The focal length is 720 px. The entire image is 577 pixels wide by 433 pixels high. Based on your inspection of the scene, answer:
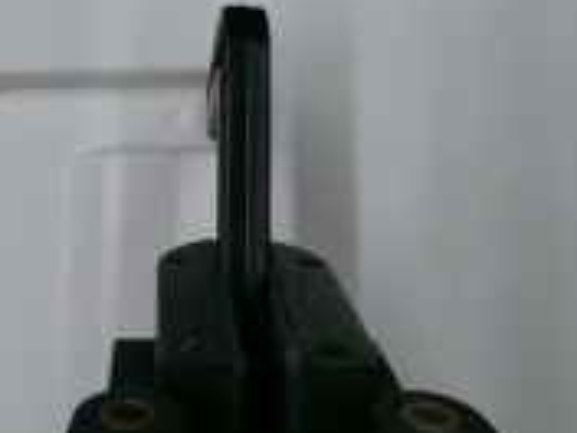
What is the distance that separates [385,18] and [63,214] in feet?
0.232

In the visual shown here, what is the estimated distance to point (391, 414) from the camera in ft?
0.236

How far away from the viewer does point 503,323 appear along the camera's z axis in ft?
0.421

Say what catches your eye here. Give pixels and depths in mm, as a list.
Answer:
- handle (244, 132): 93 mm
- white lid (457, 182): 134 mm

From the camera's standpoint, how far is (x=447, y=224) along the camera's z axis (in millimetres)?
132

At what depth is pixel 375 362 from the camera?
2.98 inches

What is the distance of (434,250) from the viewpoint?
13.1 centimetres

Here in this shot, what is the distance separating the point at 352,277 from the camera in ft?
0.427

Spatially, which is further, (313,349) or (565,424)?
(565,424)

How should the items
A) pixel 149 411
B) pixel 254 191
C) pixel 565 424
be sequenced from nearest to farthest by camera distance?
pixel 149 411 < pixel 254 191 < pixel 565 424

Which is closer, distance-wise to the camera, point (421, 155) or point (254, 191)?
point (254, 191)

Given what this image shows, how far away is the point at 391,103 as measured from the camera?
13.6 cm

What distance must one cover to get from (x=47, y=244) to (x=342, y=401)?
0.077m

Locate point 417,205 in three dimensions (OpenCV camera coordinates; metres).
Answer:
(0.022, -0.002, 0.133)

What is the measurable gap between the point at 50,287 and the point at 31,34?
0.049 meters

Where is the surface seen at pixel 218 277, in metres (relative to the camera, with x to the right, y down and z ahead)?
(-0.009, 0.008, 0.093)

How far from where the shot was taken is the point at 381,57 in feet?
0.451
